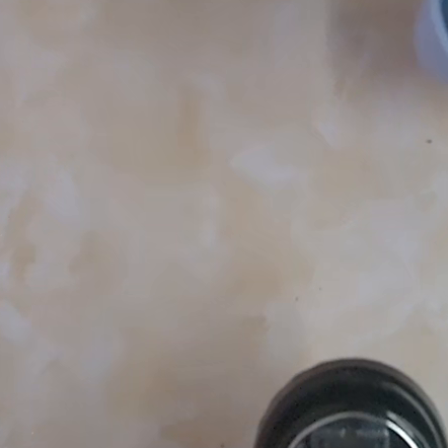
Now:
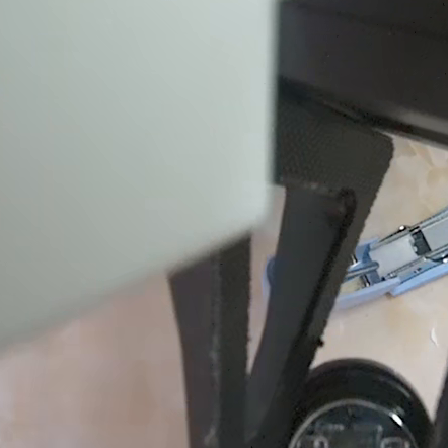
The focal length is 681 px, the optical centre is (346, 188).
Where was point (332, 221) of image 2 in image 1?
moved
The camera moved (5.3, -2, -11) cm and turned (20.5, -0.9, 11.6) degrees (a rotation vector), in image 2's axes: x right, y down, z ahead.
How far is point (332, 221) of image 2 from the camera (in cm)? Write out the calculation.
Same point in image 1: it moved, so can't triangulate
Depth ≈ 14.1 cm
